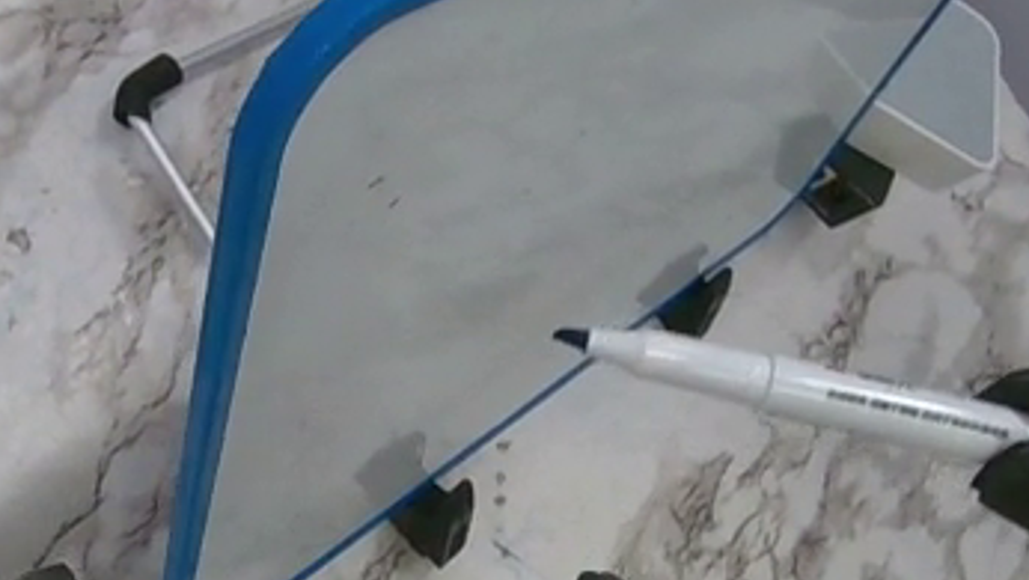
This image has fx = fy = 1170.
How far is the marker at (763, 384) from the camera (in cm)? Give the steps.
True size ≈ 7.6 cm
Edge pixels: (558, 339), (1023, 442)
Size in the image = √((1023 - 558)² + (442 - 339)²) = 476 px
Distance from the camera = focal length · true size / size in the image = 1170 · 7.6 / 476 = 18.7 cm
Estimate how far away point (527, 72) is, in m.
0.182
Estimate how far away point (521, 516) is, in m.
0.388
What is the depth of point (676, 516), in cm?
41.9
